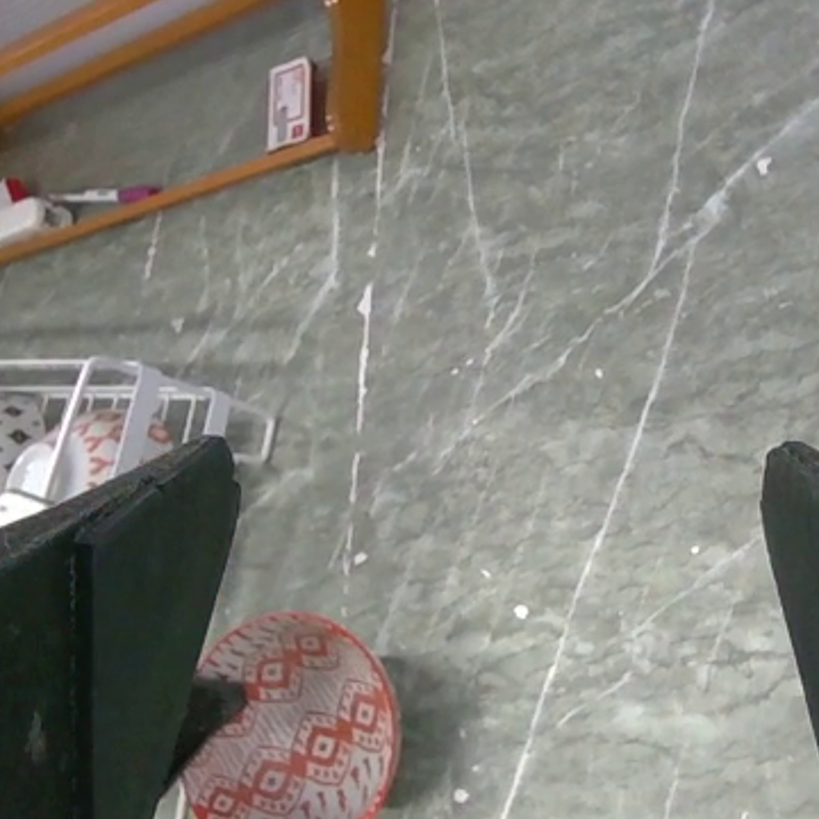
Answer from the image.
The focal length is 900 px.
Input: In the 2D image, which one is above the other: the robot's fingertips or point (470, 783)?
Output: the robot's fingertips
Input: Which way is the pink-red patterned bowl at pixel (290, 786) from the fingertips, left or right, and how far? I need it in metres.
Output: 0.118 m left
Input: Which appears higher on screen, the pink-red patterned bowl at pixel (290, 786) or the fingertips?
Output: the fingertips
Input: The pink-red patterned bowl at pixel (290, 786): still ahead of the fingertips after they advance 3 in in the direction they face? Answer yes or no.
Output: no
